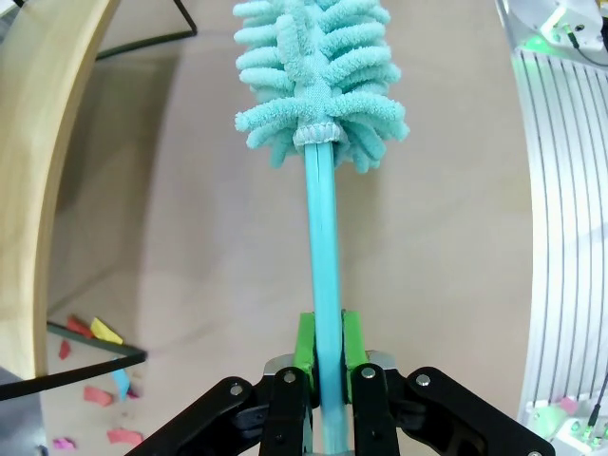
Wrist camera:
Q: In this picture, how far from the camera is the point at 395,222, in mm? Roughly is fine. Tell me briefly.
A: 319 millimeters from the camera.
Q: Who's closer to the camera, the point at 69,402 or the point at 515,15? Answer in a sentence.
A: Pretty sure it's the point at 69,402.
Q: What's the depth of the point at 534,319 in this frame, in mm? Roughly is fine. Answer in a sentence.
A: It's 413 millimeters away.
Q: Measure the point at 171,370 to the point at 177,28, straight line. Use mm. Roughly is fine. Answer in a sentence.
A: That's roughly 433 millimeters.
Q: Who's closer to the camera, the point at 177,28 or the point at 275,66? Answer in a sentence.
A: I'd say the point at 275,66.
